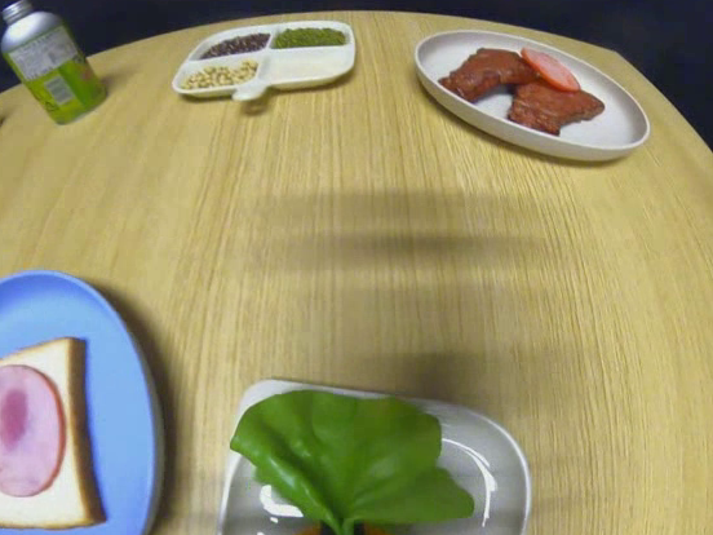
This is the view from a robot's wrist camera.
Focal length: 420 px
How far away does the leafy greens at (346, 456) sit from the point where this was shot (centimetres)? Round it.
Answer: Around 14 cm.
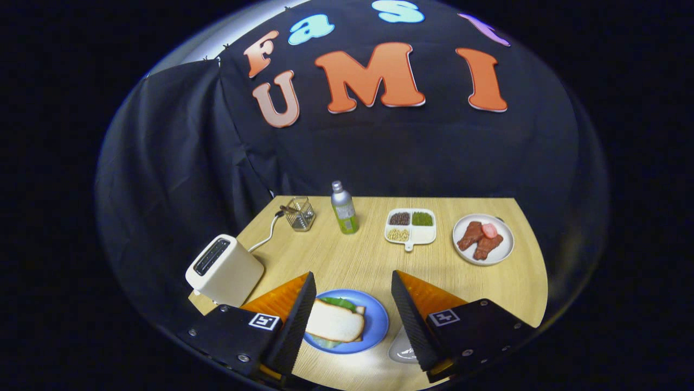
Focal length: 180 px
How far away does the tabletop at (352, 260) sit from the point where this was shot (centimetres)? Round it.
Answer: Around 48 cm.
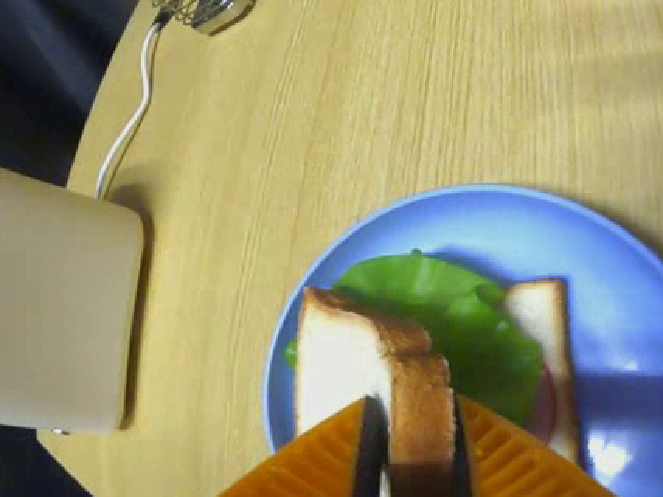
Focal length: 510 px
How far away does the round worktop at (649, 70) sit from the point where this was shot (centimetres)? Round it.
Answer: Around 18 cm.
